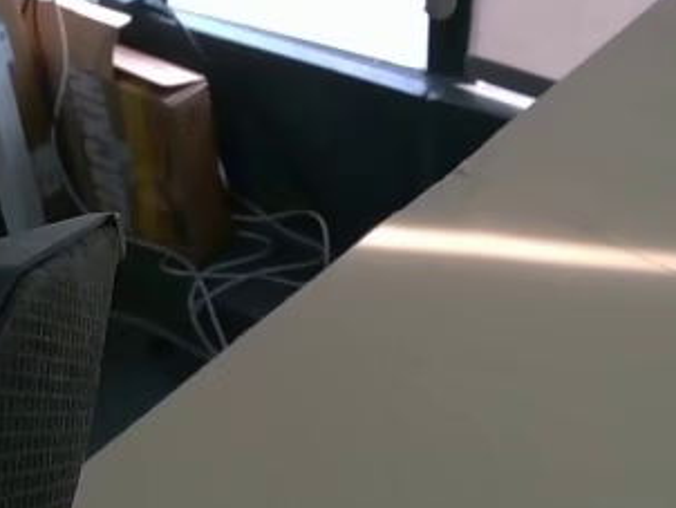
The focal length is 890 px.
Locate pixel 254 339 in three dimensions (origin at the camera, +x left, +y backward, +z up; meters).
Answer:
(0.028, -0.296, -0.028)

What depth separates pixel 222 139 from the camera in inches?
49.09

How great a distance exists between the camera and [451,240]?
1.094 ft

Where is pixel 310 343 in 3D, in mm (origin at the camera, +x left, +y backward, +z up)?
(9, -291, -29)

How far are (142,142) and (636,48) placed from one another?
87.5 centimetres

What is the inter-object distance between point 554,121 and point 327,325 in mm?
172

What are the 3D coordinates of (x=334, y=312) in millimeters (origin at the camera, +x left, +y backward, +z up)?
(1, -303, -19)

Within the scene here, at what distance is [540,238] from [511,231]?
0.01m

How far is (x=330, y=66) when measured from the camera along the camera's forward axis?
3.471 feet

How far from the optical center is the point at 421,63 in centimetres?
108.0

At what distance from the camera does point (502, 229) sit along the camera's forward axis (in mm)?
338

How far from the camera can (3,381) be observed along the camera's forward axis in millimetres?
70

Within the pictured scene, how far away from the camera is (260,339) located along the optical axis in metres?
0.30

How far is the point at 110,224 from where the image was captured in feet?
0.33

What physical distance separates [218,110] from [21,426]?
117.3cm

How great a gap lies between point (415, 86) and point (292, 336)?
2.495 ft

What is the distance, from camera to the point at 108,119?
1241 millimetres
